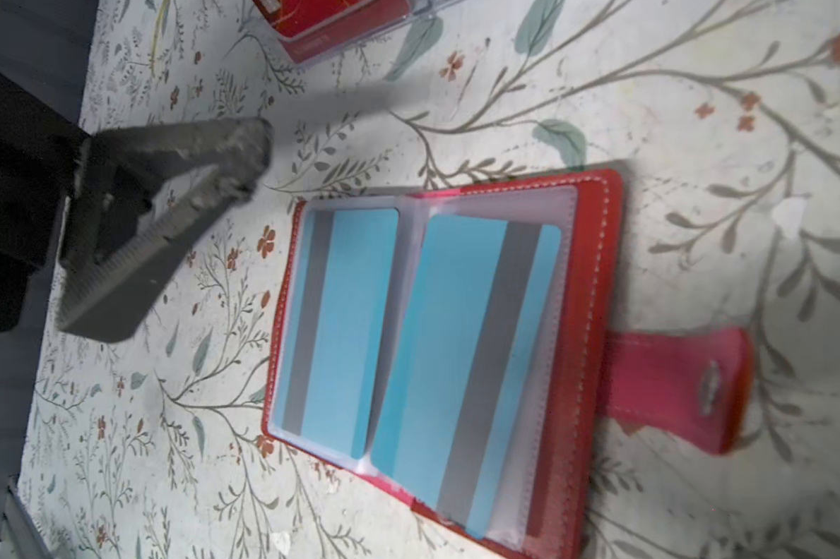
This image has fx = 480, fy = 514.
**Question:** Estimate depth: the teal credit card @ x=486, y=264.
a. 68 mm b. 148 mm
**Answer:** b

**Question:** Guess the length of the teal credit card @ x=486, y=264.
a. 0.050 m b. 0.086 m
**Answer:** b

